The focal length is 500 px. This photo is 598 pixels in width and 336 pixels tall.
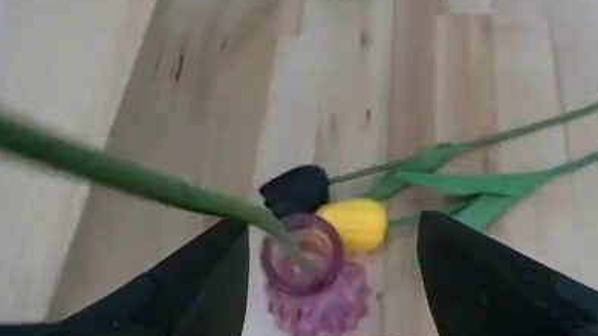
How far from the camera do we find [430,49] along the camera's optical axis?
0.395 metres

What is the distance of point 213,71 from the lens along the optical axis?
1.350 ft

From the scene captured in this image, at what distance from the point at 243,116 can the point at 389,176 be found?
12.2 cm

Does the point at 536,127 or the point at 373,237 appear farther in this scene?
the point at 536,127

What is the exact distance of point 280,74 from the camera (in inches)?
15.82

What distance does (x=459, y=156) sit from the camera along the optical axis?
1.157 ft

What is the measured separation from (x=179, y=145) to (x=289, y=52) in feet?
0.391

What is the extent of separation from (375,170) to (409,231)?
0.164 ft

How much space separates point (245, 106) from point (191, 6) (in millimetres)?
125

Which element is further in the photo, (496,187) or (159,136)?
(159,136)

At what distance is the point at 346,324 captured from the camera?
274 mm

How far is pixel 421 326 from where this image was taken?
1.006 feet

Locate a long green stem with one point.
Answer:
[78,151]

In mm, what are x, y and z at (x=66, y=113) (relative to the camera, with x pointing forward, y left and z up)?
(224, 106, 25)

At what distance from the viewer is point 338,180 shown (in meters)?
0.355

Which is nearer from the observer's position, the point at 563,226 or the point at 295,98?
the point at 563,226

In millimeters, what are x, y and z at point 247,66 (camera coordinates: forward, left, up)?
(409, 44, 85)

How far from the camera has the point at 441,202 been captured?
1.114ft
